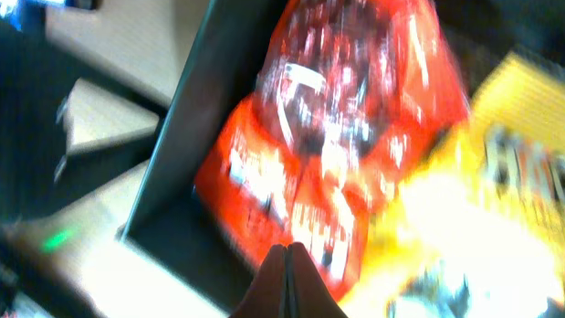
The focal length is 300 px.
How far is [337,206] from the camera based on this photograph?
0.149 metres

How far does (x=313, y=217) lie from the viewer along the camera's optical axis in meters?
0.153

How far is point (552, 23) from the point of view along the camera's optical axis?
5.08 inches

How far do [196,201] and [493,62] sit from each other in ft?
0.593

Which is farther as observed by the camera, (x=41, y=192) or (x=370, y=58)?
(x=370, y=58)

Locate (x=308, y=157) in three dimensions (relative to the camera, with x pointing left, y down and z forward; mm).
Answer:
(-13, -1, 152)

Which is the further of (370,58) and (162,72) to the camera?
(162,72)

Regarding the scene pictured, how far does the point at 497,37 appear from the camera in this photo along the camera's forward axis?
0.137m

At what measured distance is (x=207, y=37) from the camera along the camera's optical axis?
0.355 feet

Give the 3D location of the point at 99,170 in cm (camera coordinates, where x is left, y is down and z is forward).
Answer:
(7.7, 0.5, 12.5)

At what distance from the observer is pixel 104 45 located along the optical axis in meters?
0.214

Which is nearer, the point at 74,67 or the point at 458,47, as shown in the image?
the point at 74,67

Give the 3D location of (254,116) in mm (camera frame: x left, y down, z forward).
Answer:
(15, -23, 159)

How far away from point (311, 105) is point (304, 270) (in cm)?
8.9

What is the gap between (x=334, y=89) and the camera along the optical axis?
14.0cm

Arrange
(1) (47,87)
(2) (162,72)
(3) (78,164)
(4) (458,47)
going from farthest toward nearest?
(2) (162,72) > (4) (458,47) > (3) (78,164) > (1) (47,87)

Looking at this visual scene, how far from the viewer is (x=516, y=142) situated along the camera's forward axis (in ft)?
0.417

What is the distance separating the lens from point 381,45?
131 millimetres

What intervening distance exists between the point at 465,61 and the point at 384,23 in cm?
4.9

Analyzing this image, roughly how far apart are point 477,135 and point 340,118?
0.060 m

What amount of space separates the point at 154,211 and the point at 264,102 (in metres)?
0.082

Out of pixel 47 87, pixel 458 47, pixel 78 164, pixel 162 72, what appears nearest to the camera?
pixel 47 87
